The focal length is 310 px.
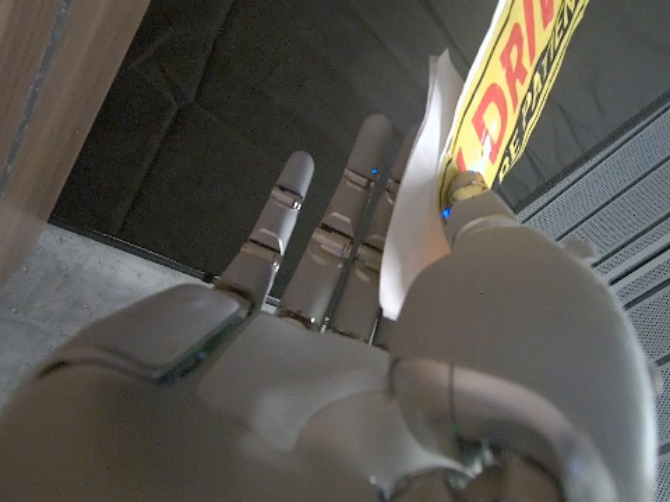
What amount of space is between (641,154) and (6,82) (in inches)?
66.92

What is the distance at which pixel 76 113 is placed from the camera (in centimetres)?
47.4

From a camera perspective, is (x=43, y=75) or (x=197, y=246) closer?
(x=43, y=75)

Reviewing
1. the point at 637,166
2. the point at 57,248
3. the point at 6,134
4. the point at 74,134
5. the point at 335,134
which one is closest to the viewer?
the point at 6,134

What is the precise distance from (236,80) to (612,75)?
75.5 centimetres

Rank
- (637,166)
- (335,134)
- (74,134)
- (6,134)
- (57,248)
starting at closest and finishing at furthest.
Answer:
1. (6,134)
2. (74,134)
3. (335,134)
4. (57,248)
5. (637,166)

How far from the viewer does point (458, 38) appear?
0.552 meters

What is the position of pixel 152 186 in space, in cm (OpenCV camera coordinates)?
(-37.4, -12.4, 70.0)

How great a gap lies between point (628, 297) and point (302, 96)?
4.238 ft

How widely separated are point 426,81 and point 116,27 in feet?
1.577

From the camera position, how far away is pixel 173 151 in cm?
65.6

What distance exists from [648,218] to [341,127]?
49.03 inches

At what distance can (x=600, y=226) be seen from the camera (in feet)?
3.764

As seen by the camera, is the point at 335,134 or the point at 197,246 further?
the point at 197,246

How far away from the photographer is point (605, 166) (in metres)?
1.180

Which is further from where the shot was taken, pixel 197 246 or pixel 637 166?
pixel 637 166

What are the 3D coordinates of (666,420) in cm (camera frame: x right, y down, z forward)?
(105.4, 49.8, 85.8)

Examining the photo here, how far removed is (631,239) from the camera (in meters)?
1.069

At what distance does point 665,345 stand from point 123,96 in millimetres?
1603

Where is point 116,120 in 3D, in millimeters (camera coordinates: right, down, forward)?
(-387, -216, 614)

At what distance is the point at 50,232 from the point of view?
2.451 feet

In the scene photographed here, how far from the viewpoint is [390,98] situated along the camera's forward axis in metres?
0.613

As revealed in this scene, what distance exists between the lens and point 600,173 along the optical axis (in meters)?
1.187
